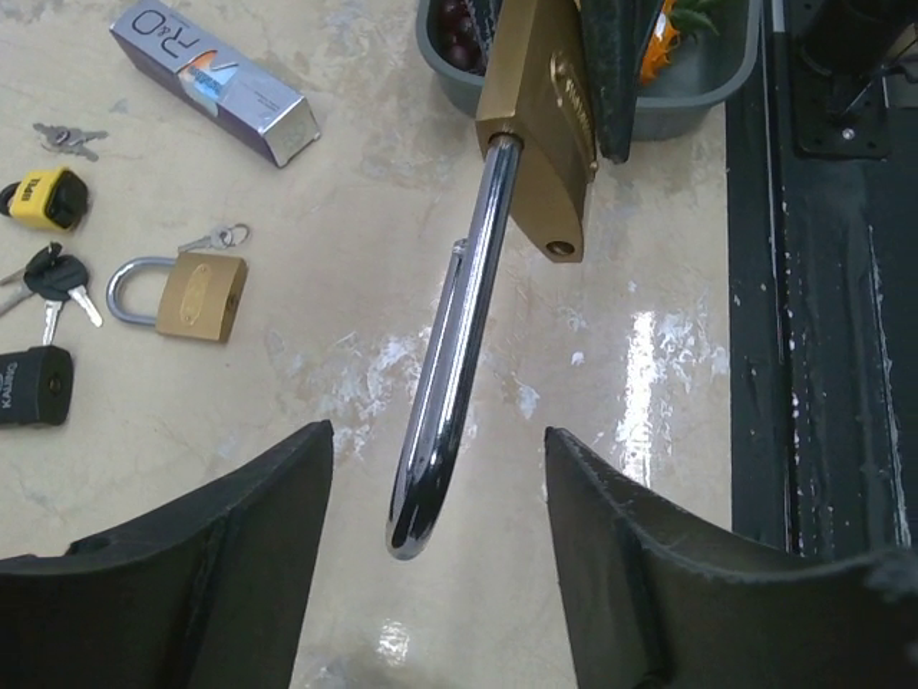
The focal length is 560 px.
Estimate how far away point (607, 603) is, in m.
0.091
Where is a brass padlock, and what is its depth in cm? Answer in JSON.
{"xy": [205, 283], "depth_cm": 41.2}
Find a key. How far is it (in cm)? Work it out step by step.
Pixel: (221, 237)
Endpoints: (188, 243), (249, 233)
Span in pixels = √((249 − 188)² + (243 − 233)²) = 62 px
Physical span ≈ 4.9 cm
Depth = focal length × physical span ÷ span in pixels = 560 × 4.9 ÷ 62 = 44.3 cm
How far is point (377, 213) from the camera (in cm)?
44.4
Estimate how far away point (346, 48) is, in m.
0.499
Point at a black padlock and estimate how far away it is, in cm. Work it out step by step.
Pixel: (36, 376)
Endpoints: (36, 348), (36, 424)
Span in pixels = 424 − 348 = 76 px
Physical span ≈ 5.5 cm
Depth = focal length × physical span ÷ span in pixels = 560 × 5.5 ÷ 76 = 40.5 cm
